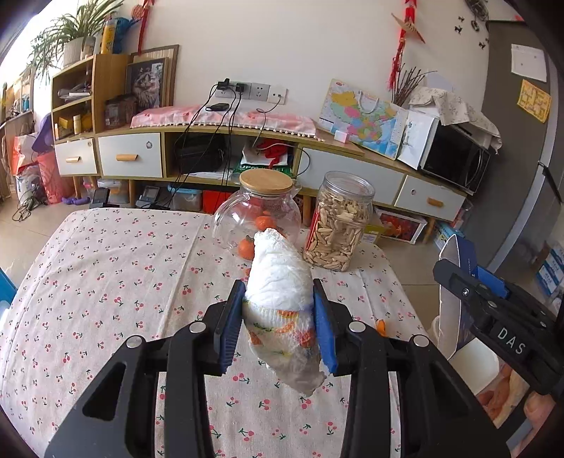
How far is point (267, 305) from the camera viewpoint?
9.8cm

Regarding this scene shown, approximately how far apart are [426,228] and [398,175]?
461mm

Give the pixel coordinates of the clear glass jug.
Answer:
[257,211]

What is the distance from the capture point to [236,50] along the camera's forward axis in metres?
0.732

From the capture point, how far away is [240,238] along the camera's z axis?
0.342 metres

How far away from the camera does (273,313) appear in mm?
96

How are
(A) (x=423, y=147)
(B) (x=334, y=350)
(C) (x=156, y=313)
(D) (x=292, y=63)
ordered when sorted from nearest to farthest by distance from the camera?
(B) (x=334, y=350) < (C) (x=156, y=313) < (A) (x=423, y=147) < (D) (x=292, y=63)

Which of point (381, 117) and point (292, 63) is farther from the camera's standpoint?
point (381, 117)

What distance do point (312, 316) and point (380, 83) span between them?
1.148m

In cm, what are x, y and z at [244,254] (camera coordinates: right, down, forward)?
(-5.4, 3.4, 34.7)

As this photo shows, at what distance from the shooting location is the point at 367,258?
41.0 cm

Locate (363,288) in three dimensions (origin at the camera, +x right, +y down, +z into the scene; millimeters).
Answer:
(147, 94, 345)

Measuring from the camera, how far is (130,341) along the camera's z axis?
0.199 feet

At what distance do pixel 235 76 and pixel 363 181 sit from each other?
88.2 cm

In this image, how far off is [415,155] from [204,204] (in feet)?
3.205

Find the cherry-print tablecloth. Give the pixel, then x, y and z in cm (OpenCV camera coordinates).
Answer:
[106,282], at (-27.0, 7.7, 25.7)

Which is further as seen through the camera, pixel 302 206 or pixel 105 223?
pixel 302 206

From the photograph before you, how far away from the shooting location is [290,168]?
844 millimetres

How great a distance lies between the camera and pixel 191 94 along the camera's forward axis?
0.855 metres
